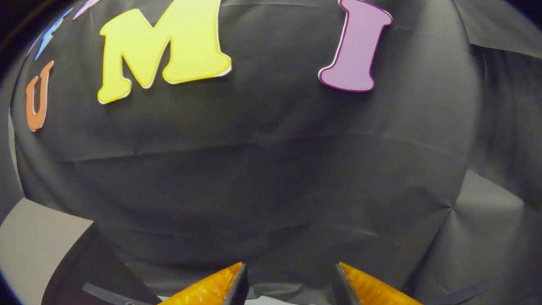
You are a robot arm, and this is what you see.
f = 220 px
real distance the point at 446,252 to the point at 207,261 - 81 cm
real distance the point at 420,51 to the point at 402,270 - 75 cm
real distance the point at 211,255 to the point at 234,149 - 48 cm
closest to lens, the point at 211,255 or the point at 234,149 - the point at 234,149
